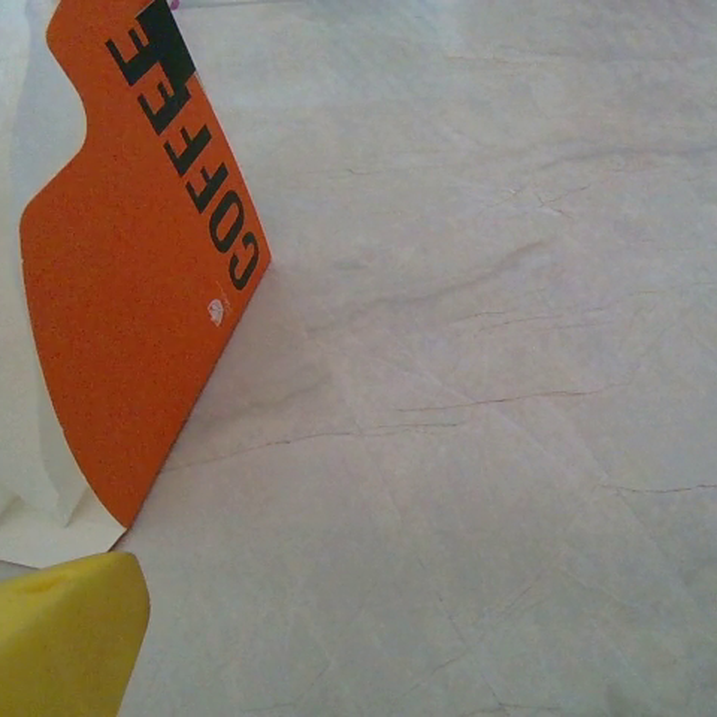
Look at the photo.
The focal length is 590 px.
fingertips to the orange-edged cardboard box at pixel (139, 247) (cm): 12.2
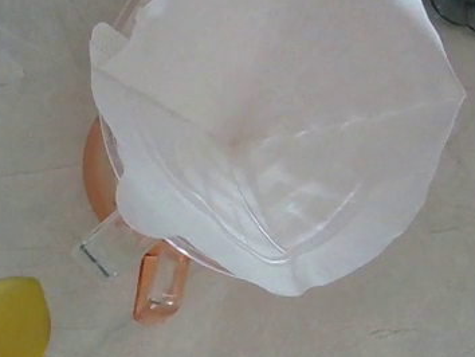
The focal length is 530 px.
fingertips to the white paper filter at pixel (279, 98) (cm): 8.5
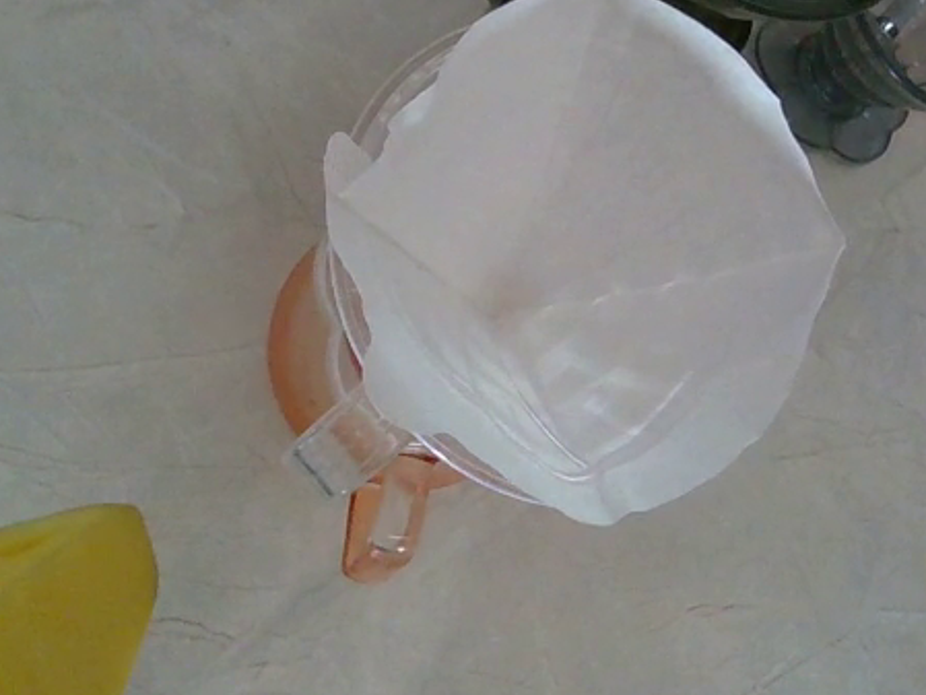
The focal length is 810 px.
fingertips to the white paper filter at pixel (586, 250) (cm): 11.1
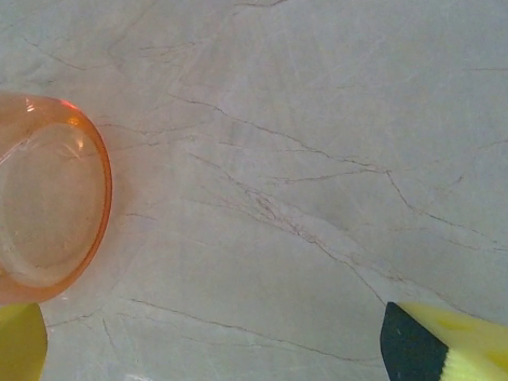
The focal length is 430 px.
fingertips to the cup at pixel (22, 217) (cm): 17.1
